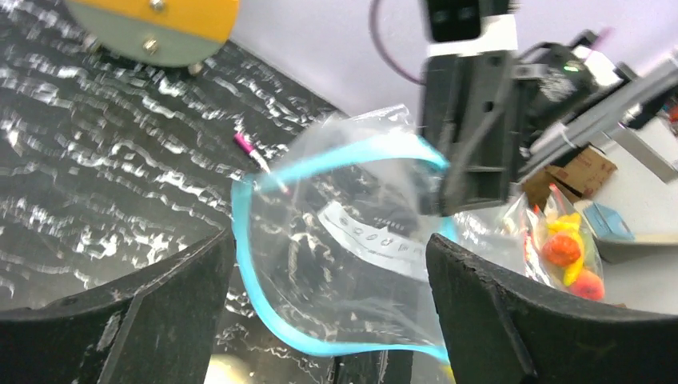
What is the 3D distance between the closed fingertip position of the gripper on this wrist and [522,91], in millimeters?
182

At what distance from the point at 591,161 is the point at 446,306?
9.964ft

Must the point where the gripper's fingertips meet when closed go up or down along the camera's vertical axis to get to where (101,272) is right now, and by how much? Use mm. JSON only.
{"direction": "down", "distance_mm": 69}

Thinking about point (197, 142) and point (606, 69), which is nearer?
point (606, 69)

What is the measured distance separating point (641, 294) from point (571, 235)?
5.983 feet

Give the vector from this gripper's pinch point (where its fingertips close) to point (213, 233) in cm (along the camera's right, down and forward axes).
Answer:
(-16.6, 3.4, 33.6)

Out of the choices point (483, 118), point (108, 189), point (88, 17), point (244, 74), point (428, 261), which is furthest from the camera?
point (244, 74)

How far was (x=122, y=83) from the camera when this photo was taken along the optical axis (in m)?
0.55

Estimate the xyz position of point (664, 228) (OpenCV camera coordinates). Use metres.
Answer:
(2.107, 0.210, 2.172)

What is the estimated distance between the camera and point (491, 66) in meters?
0.22

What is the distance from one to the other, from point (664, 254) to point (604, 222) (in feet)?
1.14

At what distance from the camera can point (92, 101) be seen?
0.51m

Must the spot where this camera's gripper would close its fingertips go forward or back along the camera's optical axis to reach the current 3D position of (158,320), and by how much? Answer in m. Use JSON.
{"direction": "back", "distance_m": 0.063}

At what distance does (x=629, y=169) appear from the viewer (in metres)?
2.51

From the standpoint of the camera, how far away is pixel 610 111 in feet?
2.19

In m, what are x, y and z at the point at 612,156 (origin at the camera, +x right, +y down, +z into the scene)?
(2.116, -0.294, 2.579)

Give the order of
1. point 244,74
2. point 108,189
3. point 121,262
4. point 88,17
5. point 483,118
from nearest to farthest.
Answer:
point 483,118
point 121,262
point 108,189
point 88,17
point 244,74

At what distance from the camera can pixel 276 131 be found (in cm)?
66.5

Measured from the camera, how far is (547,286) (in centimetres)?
8.6

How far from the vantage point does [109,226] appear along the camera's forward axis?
1.386 feet

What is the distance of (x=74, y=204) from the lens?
1.366 feet

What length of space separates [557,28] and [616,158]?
8.589ft

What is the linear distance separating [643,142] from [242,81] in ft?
2.80

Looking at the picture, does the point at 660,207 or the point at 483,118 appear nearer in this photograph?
the point at 483,118

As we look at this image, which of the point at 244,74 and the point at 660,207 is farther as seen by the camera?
the point at 660,207

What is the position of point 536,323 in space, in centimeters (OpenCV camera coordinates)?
(4.0, 2.5, 6.6)

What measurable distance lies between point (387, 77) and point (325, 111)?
15.9 centimetres
